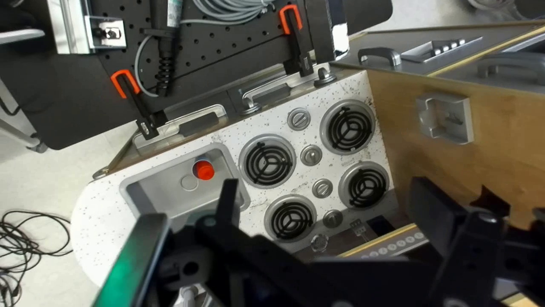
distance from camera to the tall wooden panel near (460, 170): 0.508 m
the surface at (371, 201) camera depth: 0.789 m
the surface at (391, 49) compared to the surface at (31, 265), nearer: the surface at (391, 49)
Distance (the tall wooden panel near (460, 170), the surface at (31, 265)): 1.577 m
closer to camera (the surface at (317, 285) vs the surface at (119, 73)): the surface at (317, 285)
